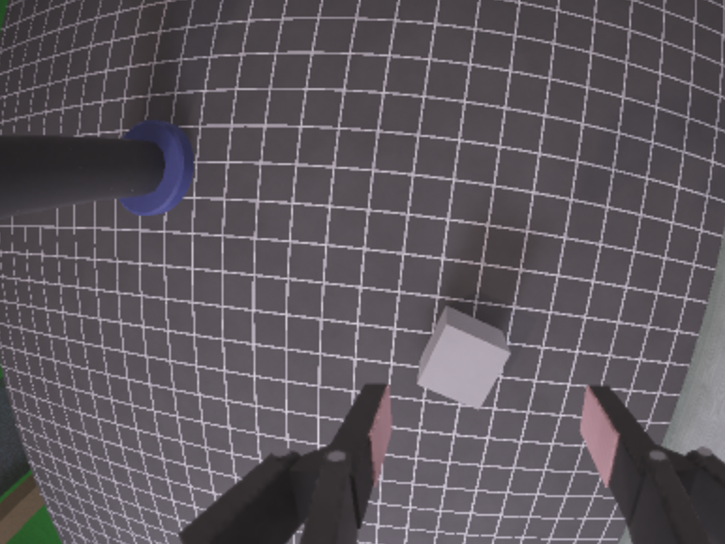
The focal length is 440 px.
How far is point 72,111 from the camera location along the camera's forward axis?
1.321 ft

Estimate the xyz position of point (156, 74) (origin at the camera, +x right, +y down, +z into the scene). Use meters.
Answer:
(-0.208, -0.197, 0.378)

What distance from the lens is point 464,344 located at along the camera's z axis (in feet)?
1.043

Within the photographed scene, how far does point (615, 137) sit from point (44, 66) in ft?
2.025

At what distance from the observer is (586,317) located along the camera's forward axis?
34.9 cm

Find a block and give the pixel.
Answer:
[462, 359]

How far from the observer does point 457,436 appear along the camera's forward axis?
1.284 ft

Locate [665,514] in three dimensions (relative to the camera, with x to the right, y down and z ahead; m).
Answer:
(0.063, 0.051, 0.066)

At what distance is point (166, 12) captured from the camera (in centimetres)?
36.5

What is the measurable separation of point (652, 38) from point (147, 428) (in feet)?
2.161

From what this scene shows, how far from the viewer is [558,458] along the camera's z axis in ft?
1.240

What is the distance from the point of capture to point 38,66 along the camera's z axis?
1.319 feet

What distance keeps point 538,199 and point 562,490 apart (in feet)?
0.985

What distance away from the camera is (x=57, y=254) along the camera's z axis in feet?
1.436
